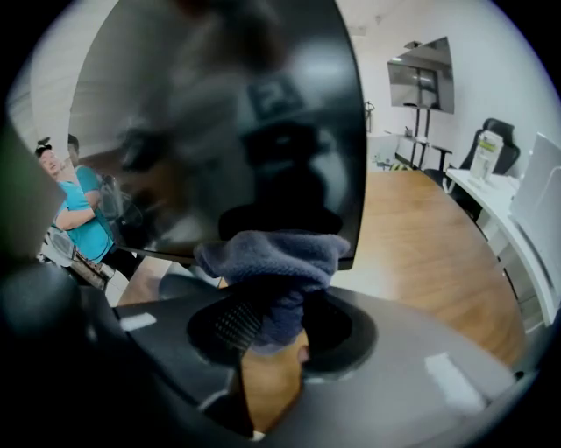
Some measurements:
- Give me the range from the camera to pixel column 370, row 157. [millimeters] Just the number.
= 1992
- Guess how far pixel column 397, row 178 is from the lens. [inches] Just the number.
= 13.1
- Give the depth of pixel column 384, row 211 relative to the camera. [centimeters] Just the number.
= 26.2
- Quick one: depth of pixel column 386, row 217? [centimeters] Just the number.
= 24.9
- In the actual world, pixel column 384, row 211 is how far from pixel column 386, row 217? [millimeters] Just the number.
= 21
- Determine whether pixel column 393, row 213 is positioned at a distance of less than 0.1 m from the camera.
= nope
